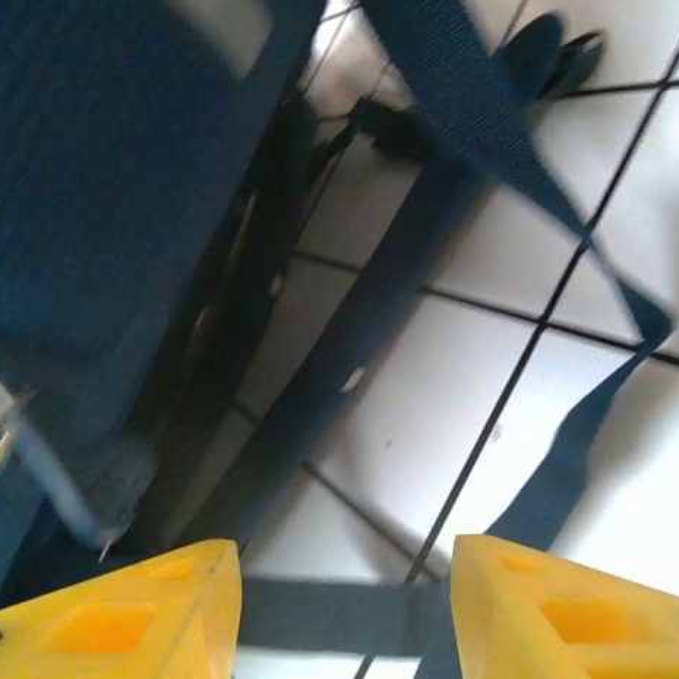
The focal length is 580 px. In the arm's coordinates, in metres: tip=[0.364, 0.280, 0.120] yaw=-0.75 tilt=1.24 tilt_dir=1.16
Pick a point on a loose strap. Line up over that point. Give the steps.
Loose strap: at (509, 129)
Spot straight below the gripper: (624, 647)
Error right in the picture ≈ 0.040 m (as if seen from straight overhead; perspective puts the point's pixel left of the landing spot)
Error up in the picture ≈ 0.103 m
Picture right, in the arm's axes = (cos(yaw), sin(yaw)) = (cos(-0.75), sin(-0.75)) = (0.732, -0.682)
Picture up, in the arm's axes = (-sin(yaw), cos(yaw)) = (0.682, 0.732)
Move = error right · picture right + error up · picture up = 0.040 · (0.732, -0.682) + 0.103 · (0.682, 0.732) = (0.100, 0.048) m
Goal = tip + move = (0.364, 0.280) + (0.100, 0.048) = (0.464, 0.328) m
Length of the move = √(0.100² + 0.048²) = 0.111 m
Lined up before moving (within 0.02 m)? 0.111 ≥ 0.02, so no
